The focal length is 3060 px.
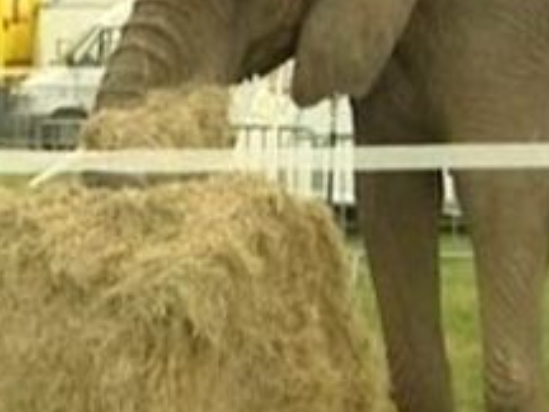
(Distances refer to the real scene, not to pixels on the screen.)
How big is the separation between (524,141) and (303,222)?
7.24 ft

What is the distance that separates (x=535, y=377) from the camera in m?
10.9

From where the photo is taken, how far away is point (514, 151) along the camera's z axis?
10.8 m

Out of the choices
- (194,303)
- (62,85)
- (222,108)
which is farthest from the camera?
(62,85)

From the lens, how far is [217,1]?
10.6 meters

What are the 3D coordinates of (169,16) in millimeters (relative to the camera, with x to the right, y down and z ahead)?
(-360, -648, 10463)

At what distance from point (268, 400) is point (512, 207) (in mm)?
2540

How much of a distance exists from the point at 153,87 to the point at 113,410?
8.12 feet

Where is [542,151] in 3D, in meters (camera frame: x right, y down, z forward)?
(0.94, -0.19, 10.87)

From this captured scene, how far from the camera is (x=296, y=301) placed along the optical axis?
8.88m

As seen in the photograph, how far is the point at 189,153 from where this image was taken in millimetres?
9258

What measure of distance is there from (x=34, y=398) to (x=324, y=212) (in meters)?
1.39

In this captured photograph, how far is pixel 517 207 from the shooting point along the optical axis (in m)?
11.0

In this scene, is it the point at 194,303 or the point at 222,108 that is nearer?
the point at 194,303

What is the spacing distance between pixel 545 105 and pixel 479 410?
2584 millimetres

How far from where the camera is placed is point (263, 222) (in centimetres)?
872

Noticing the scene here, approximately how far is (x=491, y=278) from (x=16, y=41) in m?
29.4

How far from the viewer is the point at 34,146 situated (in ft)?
82.5

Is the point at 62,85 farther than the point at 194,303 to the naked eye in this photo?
Yes

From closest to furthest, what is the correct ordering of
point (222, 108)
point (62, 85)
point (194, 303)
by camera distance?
point (194, 303), point (222, 108), point (62, 85)

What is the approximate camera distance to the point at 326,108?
22.3m

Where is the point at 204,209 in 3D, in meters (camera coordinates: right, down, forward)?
(-0.20, 0.01, 8.67)

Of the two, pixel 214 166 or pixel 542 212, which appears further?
pixel 542 212
